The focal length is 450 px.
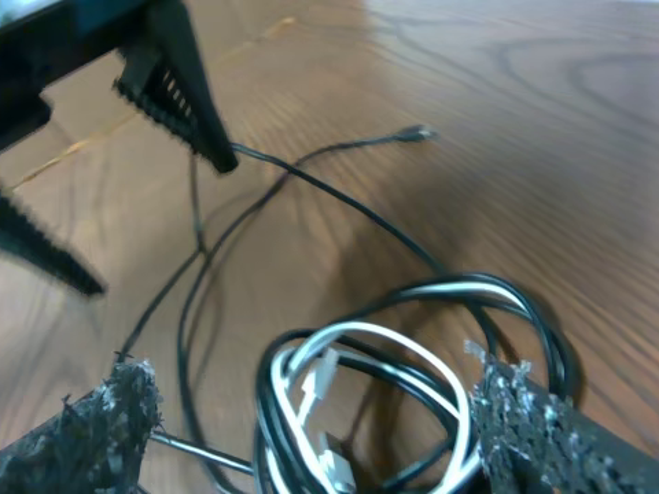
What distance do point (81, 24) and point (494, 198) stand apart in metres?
0.239

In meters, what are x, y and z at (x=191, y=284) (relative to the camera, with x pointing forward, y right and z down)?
(0.347, -0.109, 0.030)

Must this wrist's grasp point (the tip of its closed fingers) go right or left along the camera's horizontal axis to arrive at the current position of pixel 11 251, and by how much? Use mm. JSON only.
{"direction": "left", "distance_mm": 110}

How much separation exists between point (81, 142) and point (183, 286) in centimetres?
60.3

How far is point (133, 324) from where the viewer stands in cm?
34.0

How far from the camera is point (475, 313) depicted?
9.00 inches

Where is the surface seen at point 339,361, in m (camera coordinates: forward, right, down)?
(0.231, 0.005, 0.059)

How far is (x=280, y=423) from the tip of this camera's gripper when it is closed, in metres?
0.077

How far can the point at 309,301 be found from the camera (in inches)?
11.17

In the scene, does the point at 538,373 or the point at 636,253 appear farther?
the point at 636,253

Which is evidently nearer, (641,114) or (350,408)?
(350,408)

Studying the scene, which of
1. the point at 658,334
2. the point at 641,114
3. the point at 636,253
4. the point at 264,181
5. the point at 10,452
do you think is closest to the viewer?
the point at 10,452

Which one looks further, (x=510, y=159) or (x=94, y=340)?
(x=94, y=340)

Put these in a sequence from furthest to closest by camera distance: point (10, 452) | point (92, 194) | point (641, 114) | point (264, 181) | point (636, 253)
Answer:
1. point (92, 194)
2. point (264, 181)
3. point (641, 114)
4. point (636, 253)
5. point (10, 452)

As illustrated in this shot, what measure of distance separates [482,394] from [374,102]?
40.0 cm

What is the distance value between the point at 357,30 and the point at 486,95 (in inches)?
12.56

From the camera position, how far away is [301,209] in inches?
14.29

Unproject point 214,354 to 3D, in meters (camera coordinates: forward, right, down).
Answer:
(0.282, -0.074, 0.069)

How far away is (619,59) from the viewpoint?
33.7cm

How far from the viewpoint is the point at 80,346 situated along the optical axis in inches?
13.68

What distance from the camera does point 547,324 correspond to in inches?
8.13

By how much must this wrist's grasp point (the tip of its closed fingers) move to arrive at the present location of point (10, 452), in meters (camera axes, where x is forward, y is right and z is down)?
(-0.033, -0.041, -0.005)

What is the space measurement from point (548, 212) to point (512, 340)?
0.089 metres

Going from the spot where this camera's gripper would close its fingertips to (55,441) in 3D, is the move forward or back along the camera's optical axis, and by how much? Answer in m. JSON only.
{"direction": "back", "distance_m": 0.030}

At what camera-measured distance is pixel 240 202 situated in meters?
0.409

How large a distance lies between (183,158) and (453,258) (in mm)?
400

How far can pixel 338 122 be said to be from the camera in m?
0.445
